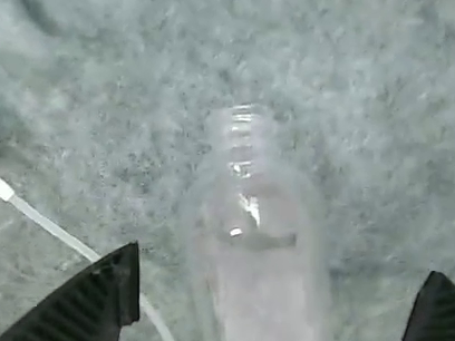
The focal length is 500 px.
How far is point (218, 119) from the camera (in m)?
0.163
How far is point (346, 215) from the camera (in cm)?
17.6
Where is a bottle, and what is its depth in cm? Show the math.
Pixel: (252, 221)
Edge pixels: (193, 288), (326, 271)
Apparent size = √((326 − 193)² + (288 − 271)²) = 134 px
Real size ≈ 5.0 cm
Distance from the camera = focal length × real size ÷ apparent size = 500 × 5.0 ÷ 134 = 18.7 cm
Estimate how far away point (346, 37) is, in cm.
15.2
